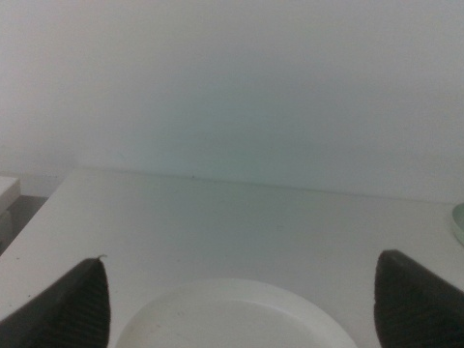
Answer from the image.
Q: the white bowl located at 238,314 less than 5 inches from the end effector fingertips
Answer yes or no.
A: no
